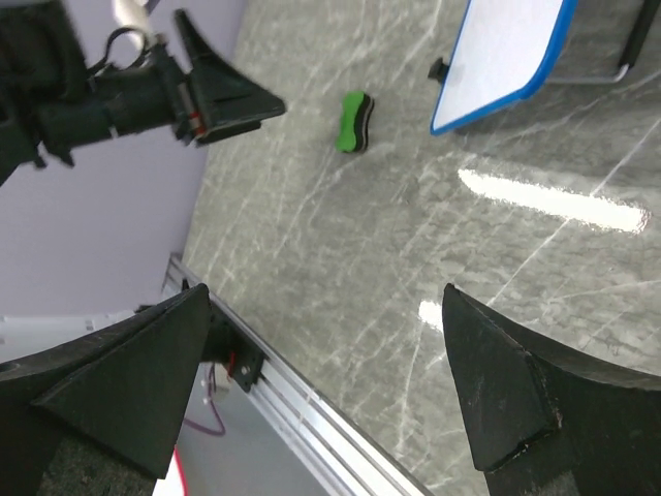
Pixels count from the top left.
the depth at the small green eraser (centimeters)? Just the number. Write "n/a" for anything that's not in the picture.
48.4
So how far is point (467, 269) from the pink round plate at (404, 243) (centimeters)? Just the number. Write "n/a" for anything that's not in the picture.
n/a
